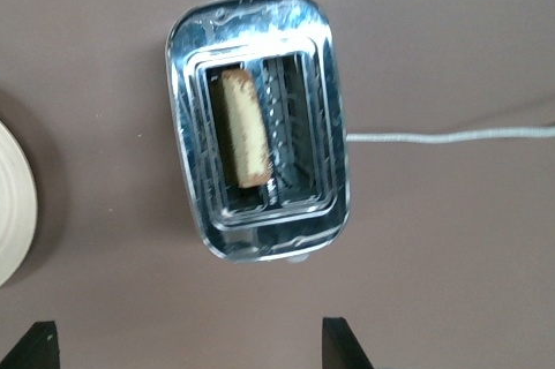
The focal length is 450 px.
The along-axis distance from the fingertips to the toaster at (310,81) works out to 257 millimetres.
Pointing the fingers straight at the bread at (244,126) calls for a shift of 32 millimetres right and 67 millimetres up.
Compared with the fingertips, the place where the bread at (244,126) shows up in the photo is higher.
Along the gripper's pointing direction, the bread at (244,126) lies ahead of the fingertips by 216 millimetres.
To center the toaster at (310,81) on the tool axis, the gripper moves 96 millimetres right and 107 millimetres up.
